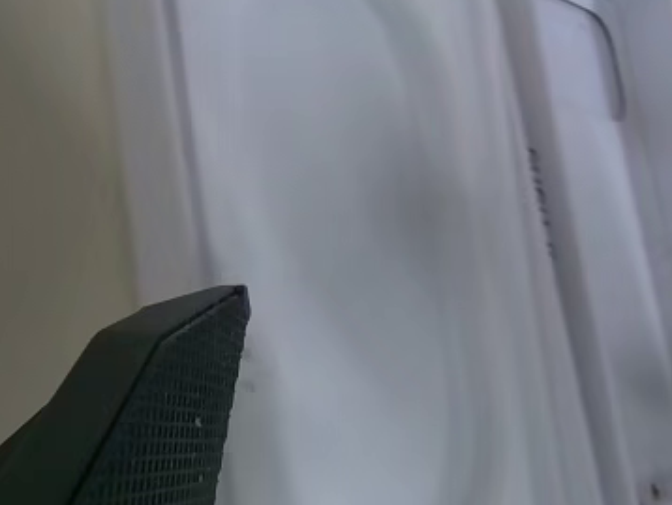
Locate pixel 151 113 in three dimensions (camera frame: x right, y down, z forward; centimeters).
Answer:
(-2.9, -2.2, 12.2)

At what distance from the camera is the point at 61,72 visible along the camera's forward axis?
0.392ft

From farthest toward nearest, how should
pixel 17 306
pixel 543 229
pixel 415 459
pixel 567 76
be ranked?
pixel 567 76 → pixel 543 229 → pixel 415 459 → pixel 17 306

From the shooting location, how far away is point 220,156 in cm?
12.4

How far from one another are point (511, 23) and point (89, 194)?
0.12 metres

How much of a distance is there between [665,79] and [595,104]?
4.4cm

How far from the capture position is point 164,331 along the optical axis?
0.260 ft

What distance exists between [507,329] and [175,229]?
3.09 inches

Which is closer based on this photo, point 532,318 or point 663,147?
point 532,318

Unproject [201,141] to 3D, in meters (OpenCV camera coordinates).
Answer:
(-0.021, -0.018, 0.122)

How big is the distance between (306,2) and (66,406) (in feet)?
0.35

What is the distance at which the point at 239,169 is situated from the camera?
12.7 cm

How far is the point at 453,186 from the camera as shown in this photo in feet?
0.54

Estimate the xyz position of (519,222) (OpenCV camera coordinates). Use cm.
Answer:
(4.2, -0.7, 16.7)

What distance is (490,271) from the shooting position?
0.534ft

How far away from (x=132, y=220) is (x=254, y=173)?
0.074 ft

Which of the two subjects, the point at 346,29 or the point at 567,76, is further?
the point at 567,76

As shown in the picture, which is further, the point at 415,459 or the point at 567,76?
the point at 567,76

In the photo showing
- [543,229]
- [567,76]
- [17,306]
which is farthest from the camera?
[567,76]

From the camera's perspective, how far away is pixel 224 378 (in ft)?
0.31

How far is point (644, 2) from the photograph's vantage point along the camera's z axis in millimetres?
258

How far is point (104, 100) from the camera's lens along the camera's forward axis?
12.1 cm

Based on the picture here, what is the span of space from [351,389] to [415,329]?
0.02m
